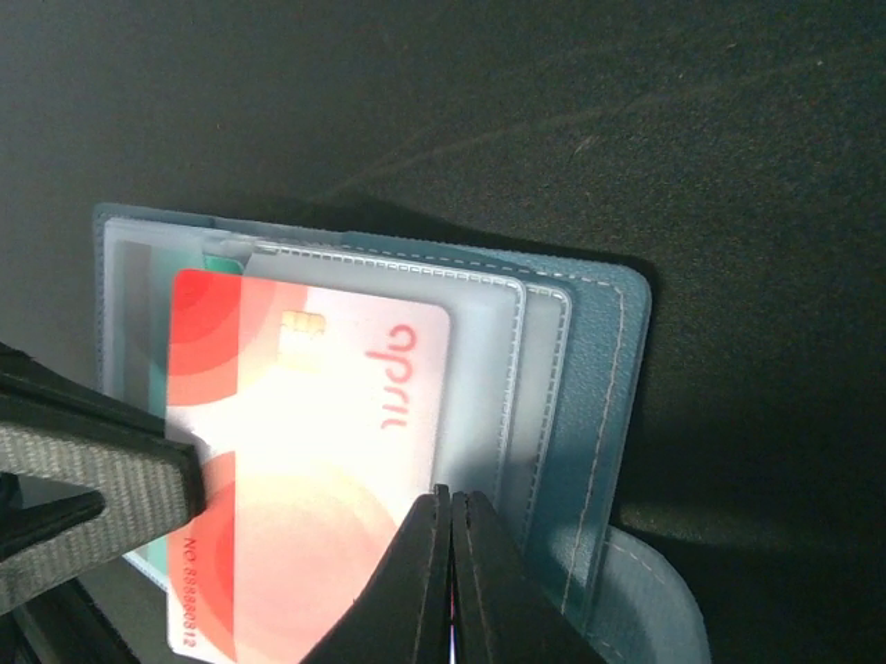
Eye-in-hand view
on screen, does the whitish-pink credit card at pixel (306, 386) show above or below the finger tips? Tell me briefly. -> In the 2D image, the whitish-pink credit card at pixel (306, 386) is above the finger tips.
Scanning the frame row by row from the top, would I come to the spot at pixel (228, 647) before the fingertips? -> No.
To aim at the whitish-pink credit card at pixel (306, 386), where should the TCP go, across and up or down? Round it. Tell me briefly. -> 3 cm left and 2 cm up.
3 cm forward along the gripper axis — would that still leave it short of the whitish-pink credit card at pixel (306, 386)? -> No
